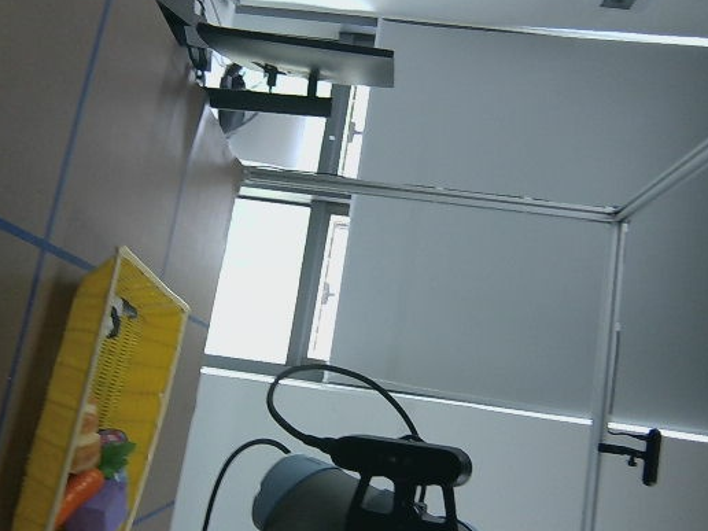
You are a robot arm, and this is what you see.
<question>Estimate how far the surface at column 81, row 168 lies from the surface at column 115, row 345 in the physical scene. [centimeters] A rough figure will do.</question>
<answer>approximately 33 centimeters</answer>
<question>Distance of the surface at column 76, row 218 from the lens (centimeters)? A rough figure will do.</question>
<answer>approximately 84 centimeters</answer>
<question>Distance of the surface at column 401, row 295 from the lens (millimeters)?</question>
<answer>approximately 2273 millimeters</answer>
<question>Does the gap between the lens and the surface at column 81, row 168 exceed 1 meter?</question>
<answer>nope</answer>
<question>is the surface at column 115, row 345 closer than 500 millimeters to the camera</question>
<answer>nope</answer>
